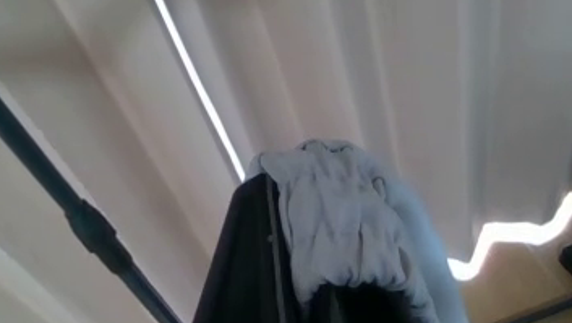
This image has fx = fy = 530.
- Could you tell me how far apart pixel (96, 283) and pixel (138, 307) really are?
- Estimated: 0.130 m.
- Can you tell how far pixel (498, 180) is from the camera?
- It's about 1.092 m away.
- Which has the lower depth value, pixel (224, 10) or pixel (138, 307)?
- It looks like pixel (224, 10) is nearer.
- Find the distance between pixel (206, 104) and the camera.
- It's about 0.767 m away.
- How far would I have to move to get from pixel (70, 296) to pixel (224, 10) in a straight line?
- It's about 0.622 m.
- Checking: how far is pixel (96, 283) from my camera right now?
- Approximately 0.970 m.
